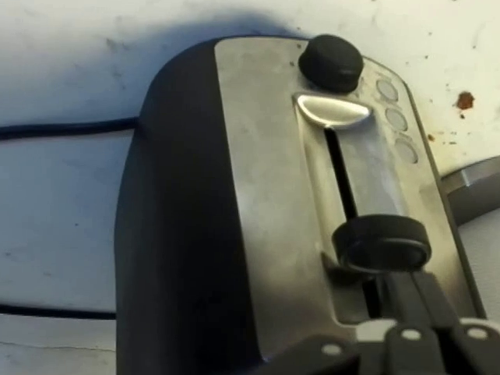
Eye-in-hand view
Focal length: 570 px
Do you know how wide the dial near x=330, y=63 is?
Probably around 28 millimetres.

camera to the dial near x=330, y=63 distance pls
249 millimetres.

